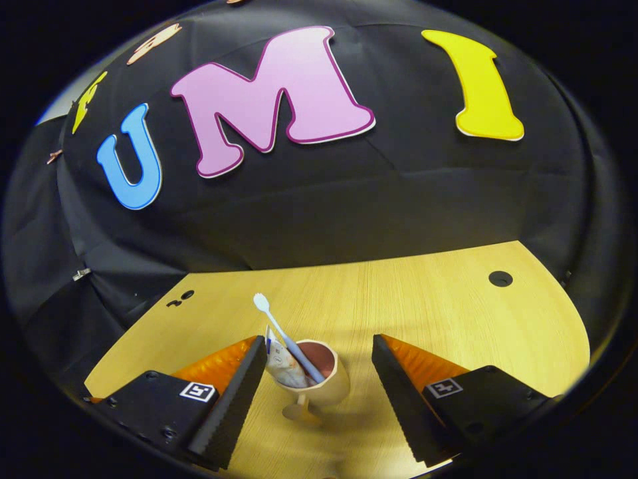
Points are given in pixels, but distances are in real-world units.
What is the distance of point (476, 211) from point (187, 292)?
2.833 feet

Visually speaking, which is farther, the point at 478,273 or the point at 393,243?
the point at 393,243

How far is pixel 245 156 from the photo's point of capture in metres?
0.376

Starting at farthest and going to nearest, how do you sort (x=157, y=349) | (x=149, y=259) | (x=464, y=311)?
(x=149, y=259) > (x=157, y=349) > (x=464, y=311)

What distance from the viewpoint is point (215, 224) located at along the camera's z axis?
0.498 metres

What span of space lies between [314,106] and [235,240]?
0.404 m

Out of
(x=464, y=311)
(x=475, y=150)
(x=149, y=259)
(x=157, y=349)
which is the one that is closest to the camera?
(x=464, y=311)

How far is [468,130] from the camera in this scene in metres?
0.278

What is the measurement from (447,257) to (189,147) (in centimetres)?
63.3

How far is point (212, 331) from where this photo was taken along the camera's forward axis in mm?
392

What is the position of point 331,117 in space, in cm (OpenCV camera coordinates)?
(2.4, -23.9, 31.5)

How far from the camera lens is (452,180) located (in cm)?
34.8

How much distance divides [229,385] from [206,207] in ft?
1.593

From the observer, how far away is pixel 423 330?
0.887 feet

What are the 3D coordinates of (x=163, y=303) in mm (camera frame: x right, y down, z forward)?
(-530, 245, 560)

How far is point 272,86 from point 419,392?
1.520ft

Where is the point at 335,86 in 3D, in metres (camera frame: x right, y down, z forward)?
(0.031, -0.299, 0.277)

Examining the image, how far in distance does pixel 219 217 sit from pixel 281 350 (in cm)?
42.3

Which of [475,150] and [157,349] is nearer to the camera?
[475,150]

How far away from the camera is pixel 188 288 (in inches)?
24.65

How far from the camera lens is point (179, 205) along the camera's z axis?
1.529 feet

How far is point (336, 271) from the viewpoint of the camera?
507 mm

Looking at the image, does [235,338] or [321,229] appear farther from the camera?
[321,229]
